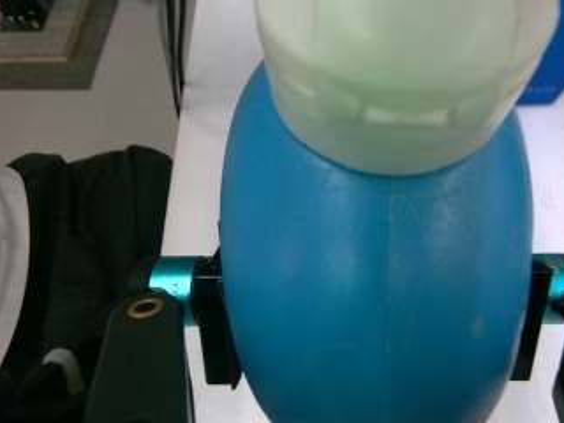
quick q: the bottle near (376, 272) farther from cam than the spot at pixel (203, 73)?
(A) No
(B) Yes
A

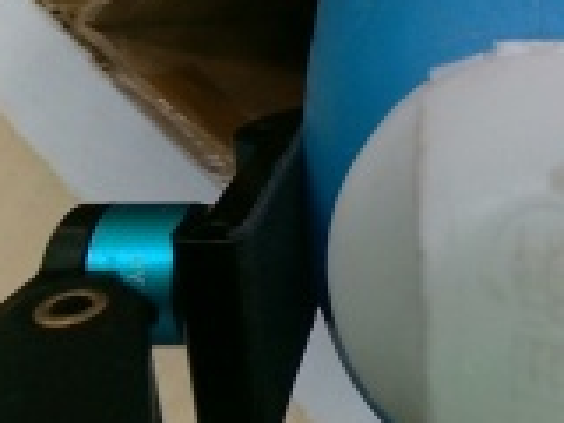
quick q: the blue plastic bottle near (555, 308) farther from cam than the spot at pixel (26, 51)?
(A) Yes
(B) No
B

